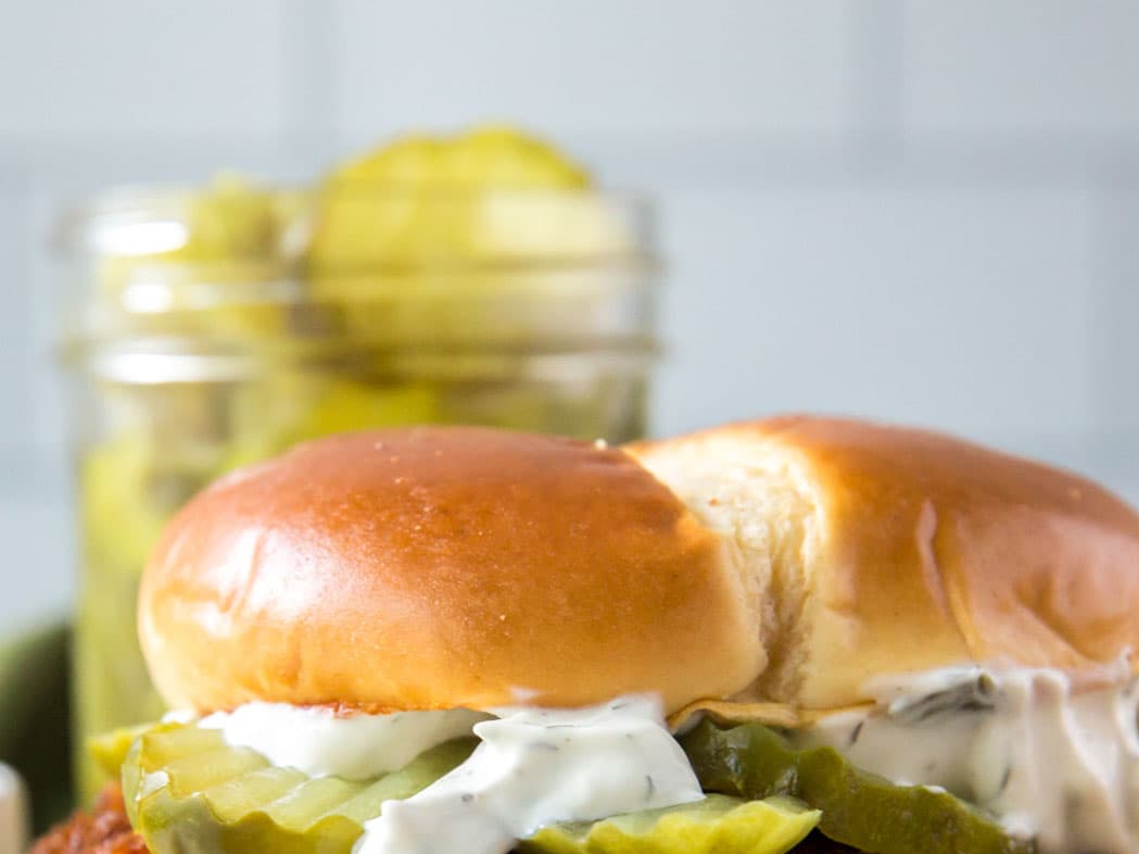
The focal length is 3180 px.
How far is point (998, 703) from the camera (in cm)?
33.7
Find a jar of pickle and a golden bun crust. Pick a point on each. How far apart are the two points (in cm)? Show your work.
Jar of pickle: pixel (331, 342), depth ≈ 46.3 cm
Golden bun crust: pixel (644, 569), depth ≈ 32.6 cm
Difference across the image ≈ 6.2 cm
Depth difference = 46.3 - 32.6 = 13.7 cm
Total distance = sqrt(difference across the image^2 + depth difference^2) = sqrt(6.2^2 + 13.7^2) = 15.0 cm
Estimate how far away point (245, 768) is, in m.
0.333
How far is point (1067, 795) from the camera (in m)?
0.341
